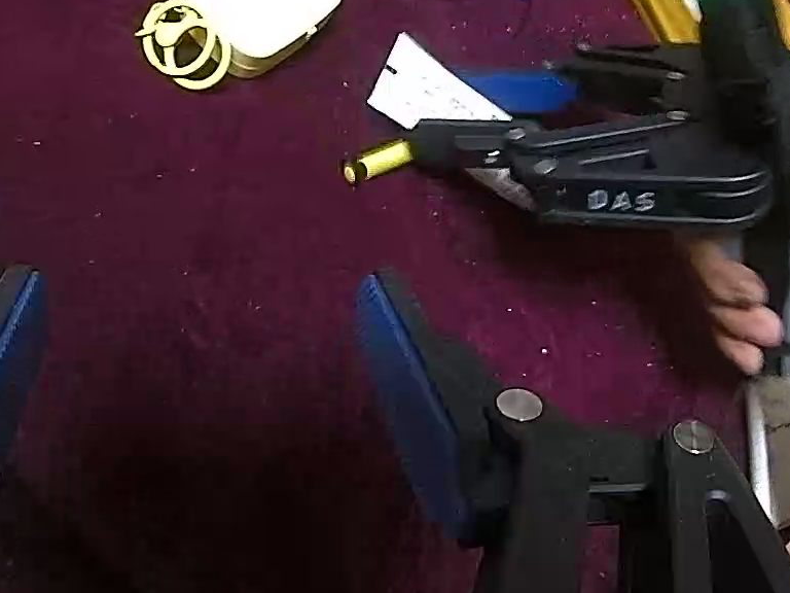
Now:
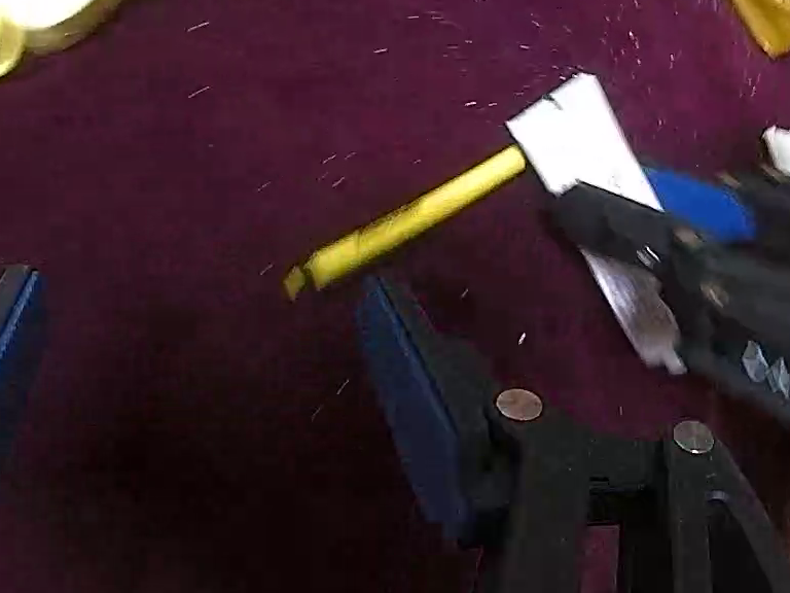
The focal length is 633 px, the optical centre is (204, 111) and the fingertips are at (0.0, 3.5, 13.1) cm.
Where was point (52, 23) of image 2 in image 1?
[258, 55]
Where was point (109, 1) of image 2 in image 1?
[290, 50]
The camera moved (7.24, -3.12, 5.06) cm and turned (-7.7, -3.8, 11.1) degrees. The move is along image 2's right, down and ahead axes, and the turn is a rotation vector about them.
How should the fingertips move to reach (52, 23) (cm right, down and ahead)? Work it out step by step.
Same point in image 1: (258, 55)
Lens distortion: small
Corrected for the turn = (258, 55) rotated by (7.7, 3.8, -11.1) degrees = (282, -46)
Shift in x = 282 - 52 = 230 px
Pixels from centre = 282 - 204 = 78 px
Depth = (focal length * move right - pixels from centre * move ahead) / shift = (633 * 7.24 - 78 * 5.06) / 230 = (4582.92 - 394.68) / 230 = 4188.24 / 230 = 18.2 cm
Right of the camera = (x - centre x) * depth / focal length = (52 - 204) * 18.2 / 633 = -4.4 cm
Down from the camera = (y - centre y) * depth / focal length = (23 - 111) * 18.2 / 633 = -2.5 cm
From the fingertips = (right, down, depth) - fingertips = (-4.4, -2.5, 18.2) - (0.0, 3.5, 13.1) = (-4.4, -6.0, 5.1) cm
If I closed now, would that point be between the fingertips? no
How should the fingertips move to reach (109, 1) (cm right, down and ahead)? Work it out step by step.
Same point in image 1: (290, 50)
Lens distortion: small
Corrected for the turn = (290, 50) rotated by (7.7, 3.8, -11.1) degrees = (313, -58)
Shift in x = 313 - 109 = 204 px
Pixels from centre = 313 - 204 = 109 px
Depth = (focal length * move right - pixels from centre * move ahead) / shift = (633 * 7.24 - 109 * 5.06) / 204 = (4582.92 - 551.54) / 204 = 4031.38 / 204 = 19.8 cm
Right of the camera = (x - centre x) * depth / focal length = (109 - 204) * 19.8 / 633 = -3.0 cm
Down from the camera = (y - centre y) * depth / focal length = (1 - 111) * 19.8 / 633 = -3.4 cm
From the fingertips = (right, down, depth) - fingertips = (-3.0, -3.4, 19.8) - (0.0, 3.5, 13.1) = (-3.0, -6.9, 6.7) cm
If I closed now, would that point be between the fingertips? no
